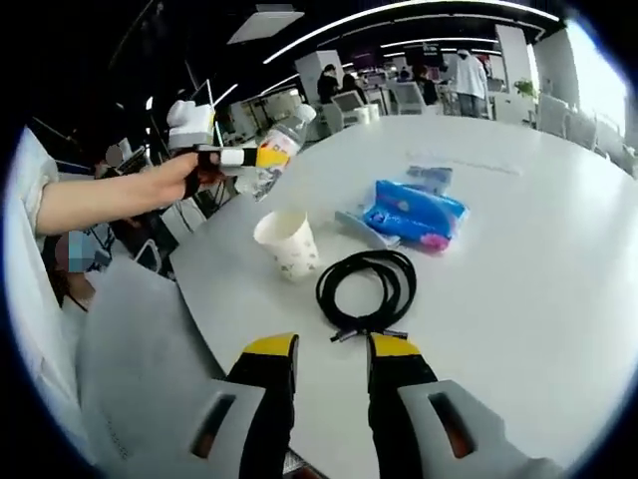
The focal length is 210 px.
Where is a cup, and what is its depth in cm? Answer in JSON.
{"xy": [286, 239], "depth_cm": 21.4}
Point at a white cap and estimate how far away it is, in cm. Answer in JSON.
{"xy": [304, 112], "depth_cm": 28.7}
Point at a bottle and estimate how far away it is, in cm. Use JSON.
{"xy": [286, 137], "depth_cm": 28.1}
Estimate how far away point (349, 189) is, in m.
0.429
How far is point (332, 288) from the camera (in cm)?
24.1
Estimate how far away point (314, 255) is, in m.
0.260
